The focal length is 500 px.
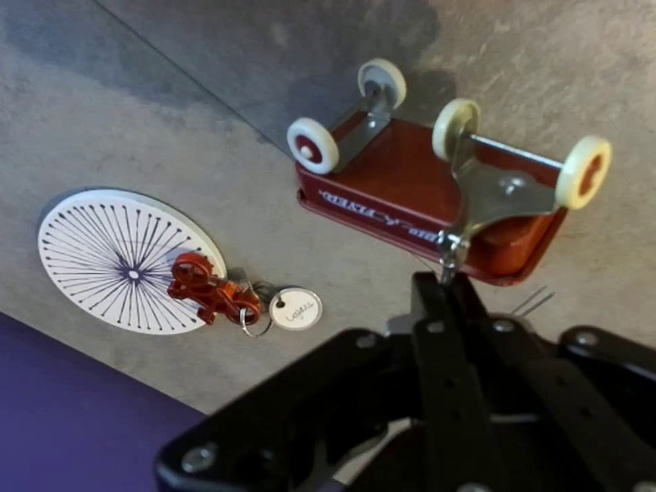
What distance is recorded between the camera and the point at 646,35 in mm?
187

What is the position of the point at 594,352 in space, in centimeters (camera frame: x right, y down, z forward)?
(6.1, 2.4, 11.1)

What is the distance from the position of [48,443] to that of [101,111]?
0.217 m

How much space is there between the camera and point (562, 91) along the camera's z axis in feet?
0.670

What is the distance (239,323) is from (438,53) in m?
0.181

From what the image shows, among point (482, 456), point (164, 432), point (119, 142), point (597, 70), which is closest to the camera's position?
point (482, 456)

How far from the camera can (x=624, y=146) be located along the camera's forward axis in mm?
216

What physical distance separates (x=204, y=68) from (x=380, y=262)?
131 millimetres

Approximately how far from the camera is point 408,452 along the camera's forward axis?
3.42 inches

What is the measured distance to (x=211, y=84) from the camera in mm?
220

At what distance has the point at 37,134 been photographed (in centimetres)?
24.5

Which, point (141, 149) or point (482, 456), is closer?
point (482, 456)

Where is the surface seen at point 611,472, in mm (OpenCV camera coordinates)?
(41, 33, 71)

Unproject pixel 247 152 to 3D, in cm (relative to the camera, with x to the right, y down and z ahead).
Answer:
(-3.8, -4.4, 23.9)

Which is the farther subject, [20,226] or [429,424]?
[20,226]

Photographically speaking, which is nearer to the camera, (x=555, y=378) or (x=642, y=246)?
(x=555, y=378)

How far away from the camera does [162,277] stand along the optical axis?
28.9 centimetres

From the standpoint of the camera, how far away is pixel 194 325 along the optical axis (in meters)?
0.311

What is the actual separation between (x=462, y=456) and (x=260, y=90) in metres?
0.182

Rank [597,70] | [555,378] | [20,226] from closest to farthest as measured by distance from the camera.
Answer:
1. [555,378]
2. [597,70]
3. [20,226]

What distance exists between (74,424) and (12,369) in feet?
0.170

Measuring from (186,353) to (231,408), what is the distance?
258 mm

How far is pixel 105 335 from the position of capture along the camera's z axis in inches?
13.30
